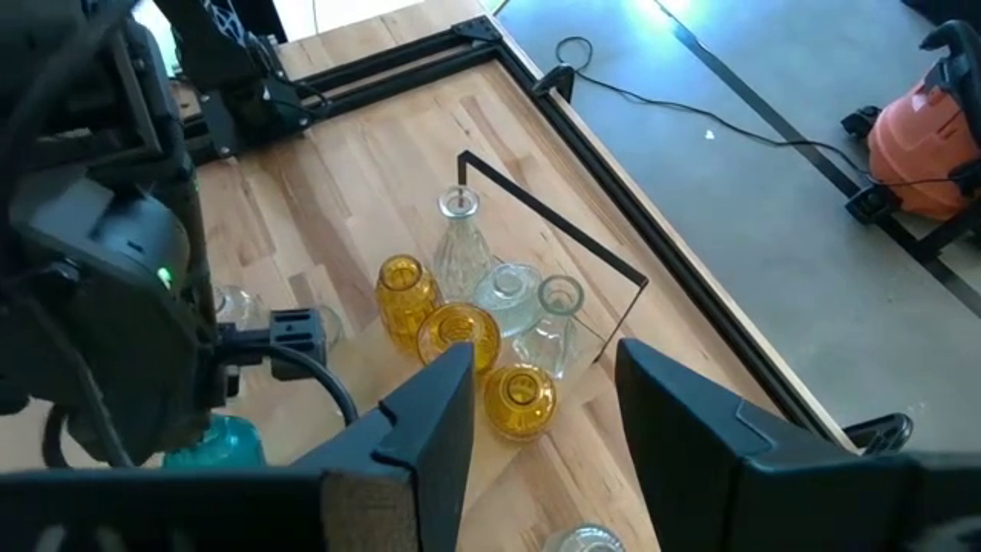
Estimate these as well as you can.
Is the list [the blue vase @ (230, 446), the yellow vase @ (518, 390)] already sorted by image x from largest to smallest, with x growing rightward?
no
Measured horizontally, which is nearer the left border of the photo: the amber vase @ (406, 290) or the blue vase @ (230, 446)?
the blue vase
